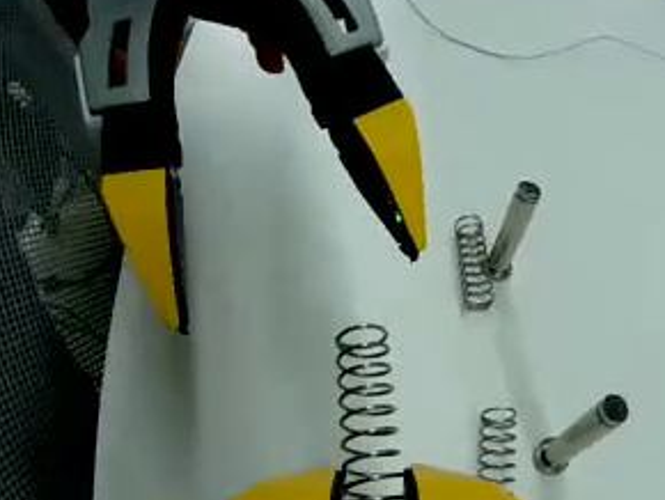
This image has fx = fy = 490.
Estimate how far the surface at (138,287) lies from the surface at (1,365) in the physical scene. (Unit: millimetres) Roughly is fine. I'd say 84 mm.
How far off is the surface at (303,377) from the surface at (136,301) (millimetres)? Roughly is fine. About 95 mm, straight-line.
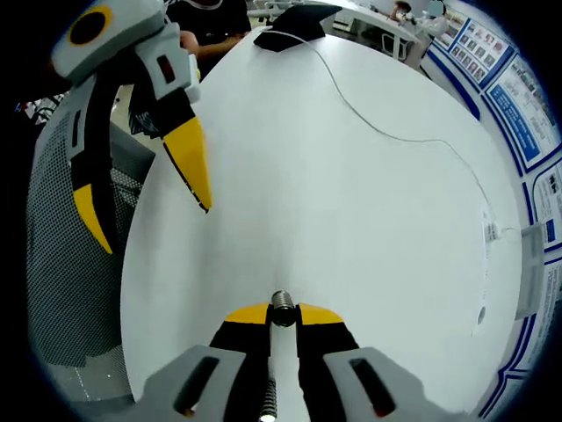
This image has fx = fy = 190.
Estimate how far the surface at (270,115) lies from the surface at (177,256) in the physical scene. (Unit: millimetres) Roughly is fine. I'd say 195 mm.
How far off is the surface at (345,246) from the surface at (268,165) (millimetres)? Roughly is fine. About 115 mm, straight-line.
